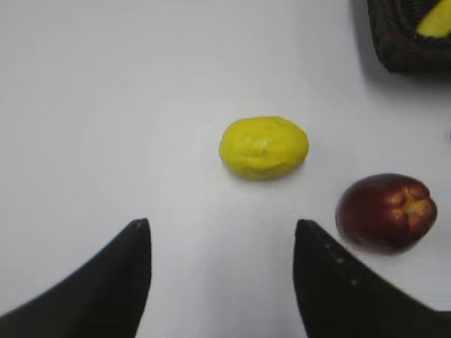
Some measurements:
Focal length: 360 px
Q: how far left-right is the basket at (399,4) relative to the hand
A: 15.4 centimeters right
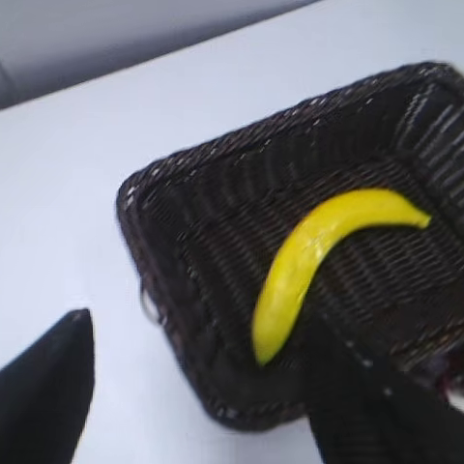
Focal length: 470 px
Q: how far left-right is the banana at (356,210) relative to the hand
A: 12.7 centimeters right
